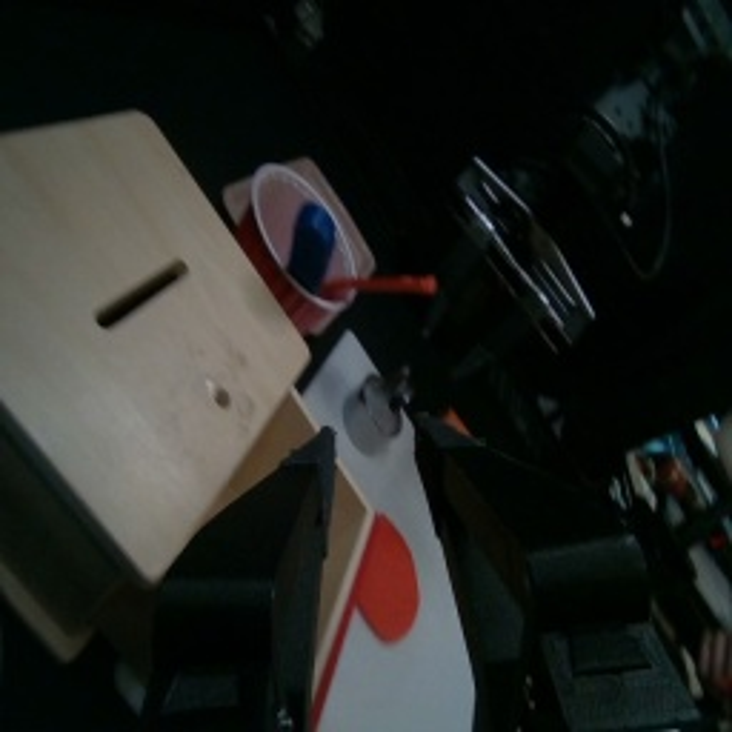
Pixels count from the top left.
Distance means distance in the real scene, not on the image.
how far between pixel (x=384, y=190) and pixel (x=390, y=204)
1.7cm
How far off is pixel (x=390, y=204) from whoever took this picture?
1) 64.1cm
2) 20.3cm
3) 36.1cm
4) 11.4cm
1)
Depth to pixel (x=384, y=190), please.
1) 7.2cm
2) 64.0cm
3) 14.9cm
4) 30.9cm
2)
